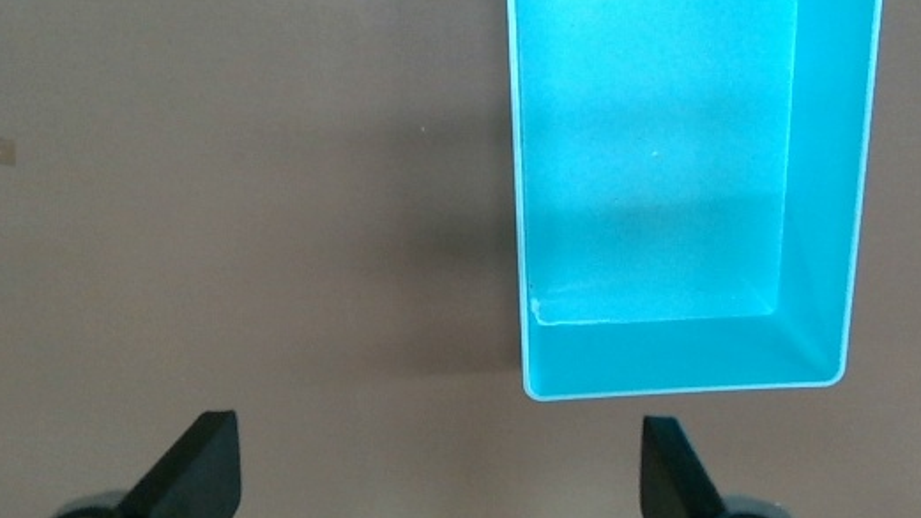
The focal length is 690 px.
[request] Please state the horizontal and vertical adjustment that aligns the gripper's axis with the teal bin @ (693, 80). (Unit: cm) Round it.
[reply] 18 cm to the right, 10 cm up
